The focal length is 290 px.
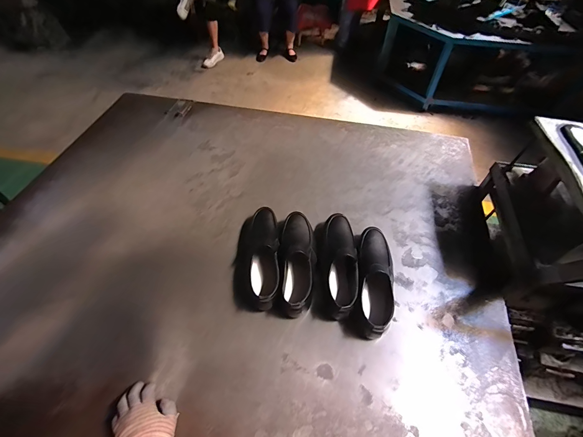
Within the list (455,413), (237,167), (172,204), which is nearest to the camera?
(455,413)

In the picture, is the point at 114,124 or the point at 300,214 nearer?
the point at 300,214

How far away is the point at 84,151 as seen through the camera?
3.523ft

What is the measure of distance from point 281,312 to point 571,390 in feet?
4.26

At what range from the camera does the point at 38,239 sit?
833mm

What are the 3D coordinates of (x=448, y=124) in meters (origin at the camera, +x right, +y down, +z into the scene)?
(1.293, -0.772, 2.414)

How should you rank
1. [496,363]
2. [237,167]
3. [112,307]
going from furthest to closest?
[237,167] > [112,307] > [496,363]

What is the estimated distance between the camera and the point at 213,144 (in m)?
1.09

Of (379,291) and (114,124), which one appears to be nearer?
(379,291)

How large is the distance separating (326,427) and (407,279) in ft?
1.30

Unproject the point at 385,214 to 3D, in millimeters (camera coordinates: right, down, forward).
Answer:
(289, -11, 905)

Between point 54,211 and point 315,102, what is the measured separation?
210.9cm

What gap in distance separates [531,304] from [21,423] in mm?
1245

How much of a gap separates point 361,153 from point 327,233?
423 mm

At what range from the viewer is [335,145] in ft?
3.58

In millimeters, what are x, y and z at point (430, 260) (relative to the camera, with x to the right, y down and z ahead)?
(387, 118, 816)

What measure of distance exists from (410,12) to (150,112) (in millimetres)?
2157

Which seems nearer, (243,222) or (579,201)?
(579,201)

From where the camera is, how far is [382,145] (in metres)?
1.10

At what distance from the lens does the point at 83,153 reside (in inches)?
42.14

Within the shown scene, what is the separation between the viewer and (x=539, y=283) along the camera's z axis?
660 mm

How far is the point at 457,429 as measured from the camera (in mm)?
591

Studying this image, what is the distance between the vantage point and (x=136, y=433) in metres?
0.53
